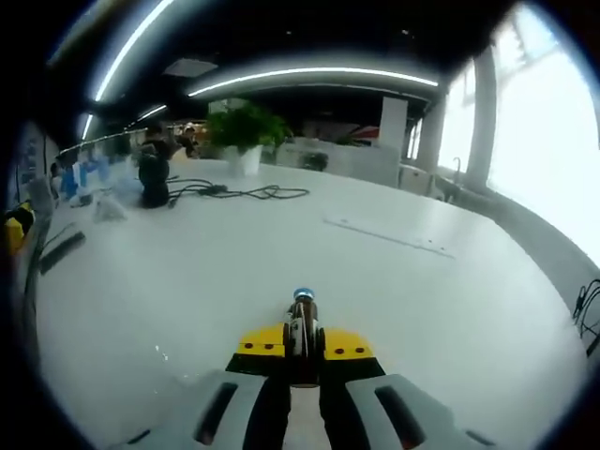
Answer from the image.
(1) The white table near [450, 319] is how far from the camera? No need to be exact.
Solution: about 19 cm
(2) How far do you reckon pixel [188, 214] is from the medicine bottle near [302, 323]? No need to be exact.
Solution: about 41 cm
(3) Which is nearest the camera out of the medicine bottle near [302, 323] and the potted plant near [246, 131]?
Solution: the medicine bottle
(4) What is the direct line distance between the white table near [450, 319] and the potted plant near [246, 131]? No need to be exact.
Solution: about 81 cm
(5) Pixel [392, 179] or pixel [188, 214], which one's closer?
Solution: pixel [188, 214]
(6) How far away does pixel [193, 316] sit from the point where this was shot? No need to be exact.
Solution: about 17 cm
